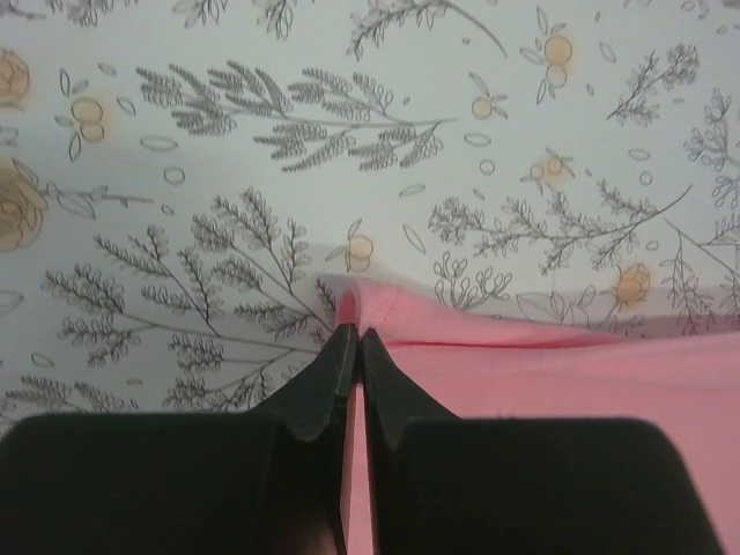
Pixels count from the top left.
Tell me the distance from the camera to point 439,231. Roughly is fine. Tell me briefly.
Depth: 179 mm.
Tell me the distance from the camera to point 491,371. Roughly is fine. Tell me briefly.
Depth: 184 mm.
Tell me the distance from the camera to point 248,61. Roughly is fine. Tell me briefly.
Depth: 155 mm.
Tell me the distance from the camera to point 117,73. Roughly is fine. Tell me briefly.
Depth: 146 mm.
